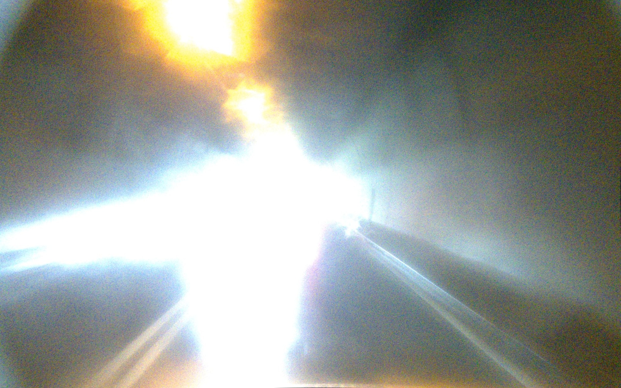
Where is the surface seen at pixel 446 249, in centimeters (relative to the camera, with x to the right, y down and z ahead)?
(311, 131, 1235)

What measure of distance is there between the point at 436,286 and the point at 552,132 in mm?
2938

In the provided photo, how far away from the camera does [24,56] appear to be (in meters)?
11.8

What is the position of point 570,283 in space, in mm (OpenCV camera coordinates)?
(3291, 1142, 6756)

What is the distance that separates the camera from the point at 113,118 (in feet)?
59.2

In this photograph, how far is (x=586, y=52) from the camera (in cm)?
658

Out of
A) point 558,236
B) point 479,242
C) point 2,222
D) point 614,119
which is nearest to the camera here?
point 614,119

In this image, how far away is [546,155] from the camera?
7706 millimetres

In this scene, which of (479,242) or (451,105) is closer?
(479,242)

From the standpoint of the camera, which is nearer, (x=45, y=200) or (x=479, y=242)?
(x=479, y=242)

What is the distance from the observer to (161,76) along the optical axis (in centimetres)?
1609

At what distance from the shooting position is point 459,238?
11.8 m

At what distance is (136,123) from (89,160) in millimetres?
3301

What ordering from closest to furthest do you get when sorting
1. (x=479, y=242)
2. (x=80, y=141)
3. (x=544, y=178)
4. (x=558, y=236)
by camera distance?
(x=558, y=236) < (x=544, y=178) < (x=479, y=242) < (x=80, y=141)

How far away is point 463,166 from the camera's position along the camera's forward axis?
467 inches

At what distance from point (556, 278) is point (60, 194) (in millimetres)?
12990

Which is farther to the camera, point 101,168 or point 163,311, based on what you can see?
point 101,168

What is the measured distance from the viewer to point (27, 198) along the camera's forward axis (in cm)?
1275

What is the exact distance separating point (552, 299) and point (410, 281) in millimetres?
2823

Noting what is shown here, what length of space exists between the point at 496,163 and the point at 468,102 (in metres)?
1.97

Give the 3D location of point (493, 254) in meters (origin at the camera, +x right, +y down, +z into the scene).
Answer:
(3.22, 1.09, 9.43)

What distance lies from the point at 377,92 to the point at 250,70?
488cm

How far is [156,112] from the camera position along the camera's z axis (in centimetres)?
2121
